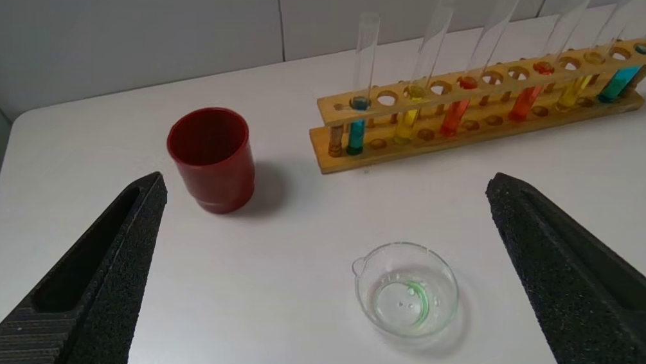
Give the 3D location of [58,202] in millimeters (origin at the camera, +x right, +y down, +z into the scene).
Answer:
(-309, 24, 459)

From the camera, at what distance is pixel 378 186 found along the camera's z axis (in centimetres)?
47.7

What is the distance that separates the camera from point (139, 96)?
56.4 centimetres

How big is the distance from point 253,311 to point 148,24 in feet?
1.25

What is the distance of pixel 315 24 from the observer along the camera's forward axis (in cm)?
58.7

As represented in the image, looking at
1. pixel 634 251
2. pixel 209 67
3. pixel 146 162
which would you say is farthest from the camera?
pixel 209 67

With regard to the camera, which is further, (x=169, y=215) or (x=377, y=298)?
(x=169, y=215)

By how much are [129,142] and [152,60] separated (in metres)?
0.12

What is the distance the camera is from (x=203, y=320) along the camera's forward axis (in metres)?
0.38

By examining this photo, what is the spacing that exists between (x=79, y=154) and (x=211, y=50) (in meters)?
0.22

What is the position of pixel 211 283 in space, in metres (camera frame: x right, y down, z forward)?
(-0.112, 0.101, 0.404)

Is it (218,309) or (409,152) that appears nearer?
(218,309)

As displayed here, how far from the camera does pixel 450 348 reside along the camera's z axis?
0.37 meters

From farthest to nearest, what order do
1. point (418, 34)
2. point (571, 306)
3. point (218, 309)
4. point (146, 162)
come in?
point (418, 34)
point (146, 162)
point (218, 309)
point (571, 306)

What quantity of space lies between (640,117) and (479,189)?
0.24 m

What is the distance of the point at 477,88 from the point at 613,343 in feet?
1.32

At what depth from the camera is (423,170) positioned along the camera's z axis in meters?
0.49

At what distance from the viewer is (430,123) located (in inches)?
20.35

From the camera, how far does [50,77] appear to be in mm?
537

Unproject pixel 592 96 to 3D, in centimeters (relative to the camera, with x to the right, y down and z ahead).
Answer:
(33.3, -10.5, 54.0)

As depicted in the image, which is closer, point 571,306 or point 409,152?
point 571,306

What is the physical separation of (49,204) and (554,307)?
51.7 centimetres

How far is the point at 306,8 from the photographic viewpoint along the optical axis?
0.56 m
